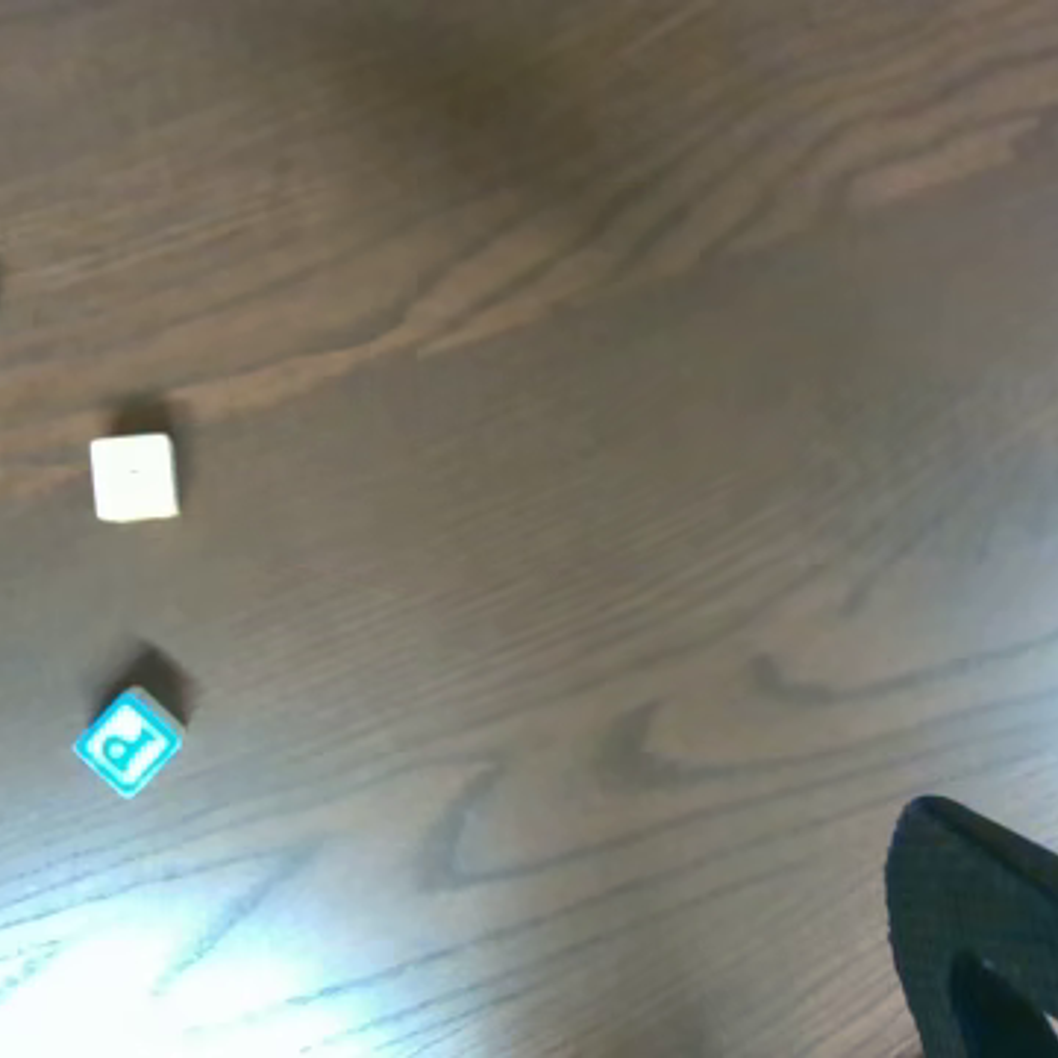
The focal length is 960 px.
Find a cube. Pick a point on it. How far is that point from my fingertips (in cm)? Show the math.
Where the fingertips would meet: at (406, 875), depth ≈ 9.5 cm
Cube: at (133, 739), depth ≈ 36.9 cm
Forward = object depth - fingertip depth = 36.9 - 9.5 = 27.4 cm
Right of the fingertips ≈ -10.6 cm
Down from the fingertips ≈ 4.8 cm
Total distance = sqrt(forward^2 + right^2 + down^2) = sqrt(27.4^2 + (-10.6)^2 + 4.8^2) = 29.8 cm
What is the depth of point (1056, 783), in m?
0.459
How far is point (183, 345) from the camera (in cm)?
41.2
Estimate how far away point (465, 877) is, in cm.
41.4
